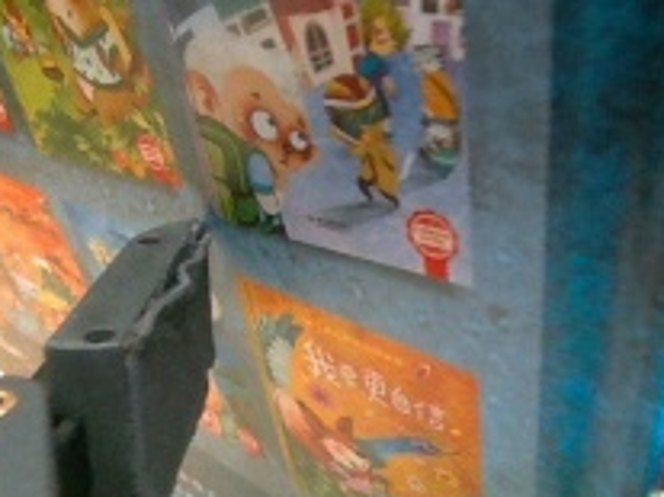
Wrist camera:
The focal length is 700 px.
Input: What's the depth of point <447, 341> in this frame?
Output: 0.078 m
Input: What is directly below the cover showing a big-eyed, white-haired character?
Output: An orange cover with white Chinese writing.
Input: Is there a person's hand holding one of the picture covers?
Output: No, no hand is visible.
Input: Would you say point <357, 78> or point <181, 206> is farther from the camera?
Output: Point <181, 206>
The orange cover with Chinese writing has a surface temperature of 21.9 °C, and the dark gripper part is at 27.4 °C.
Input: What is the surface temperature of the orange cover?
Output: 21.9 °C
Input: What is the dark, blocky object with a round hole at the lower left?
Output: Part of the gripper.
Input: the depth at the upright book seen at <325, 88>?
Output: 0.070 m
